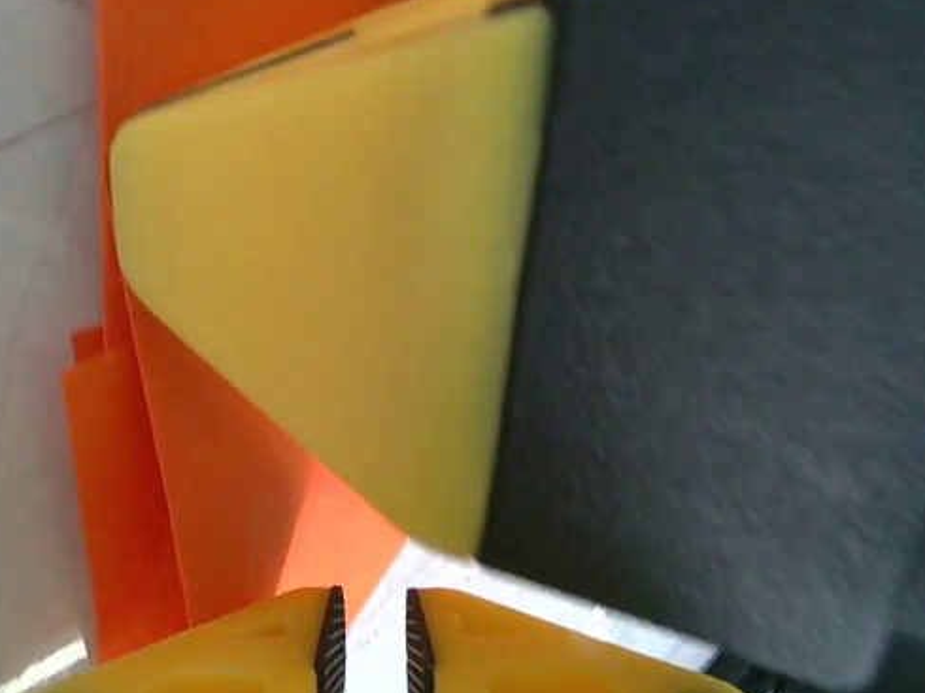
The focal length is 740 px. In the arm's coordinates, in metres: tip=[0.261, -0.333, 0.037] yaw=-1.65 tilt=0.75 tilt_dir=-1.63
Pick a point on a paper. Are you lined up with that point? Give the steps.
Paper: at (219, 456)
Where the gripper would land if lowered vertically: (283, 550)
Gap right in the picture: about -0.009 m
Gap up in the picture: about 0.019 m
Picture right, in the arm's axes = (cos(yaw), sin(yaw)) = (cos(-1.65), sin(-1.65)) = (-0.079, -0.997)
Picture up, in the arm's axes = (-sin(yaw), cos(yaw)) = (0.997, -0.079)
Move = gap right * picture right + gap up * picture up = -0.009 * (-0.079, -0.997) + 0.019 * (0.997, -0.079) = (0.020, 0.007) m
Target = tip + move = (0.261, -0.333) + (0.020, 0.007) = (0.281, -0.326) m
Length of the move = sqrt(0.020^2 + 0.007^2) = 0.021 m
Lined up (within 0.02 m)? 0.021 >= 0.02, so no
